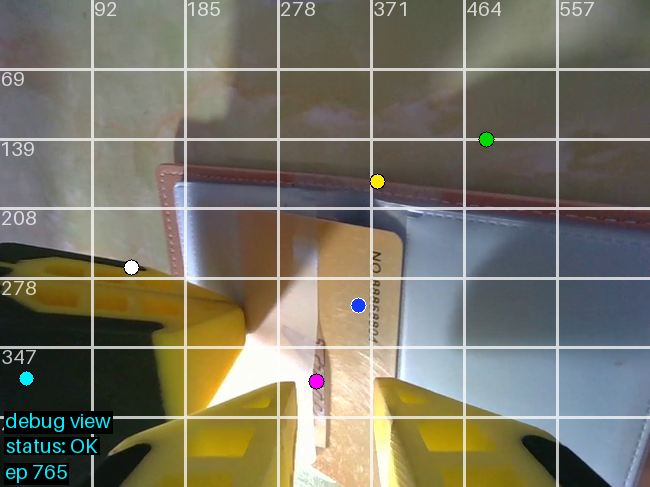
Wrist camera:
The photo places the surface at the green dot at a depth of 8.5 cm.
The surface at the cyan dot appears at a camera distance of 7.9 cm.
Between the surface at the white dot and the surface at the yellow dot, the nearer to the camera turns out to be the surface at the yellow dot.
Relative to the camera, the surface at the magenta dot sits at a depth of 12.1 cm.
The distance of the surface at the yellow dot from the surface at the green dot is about 2.8 cm.
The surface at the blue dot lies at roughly 10.4 cm from the camera.
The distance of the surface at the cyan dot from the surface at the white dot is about 5.2 cm.
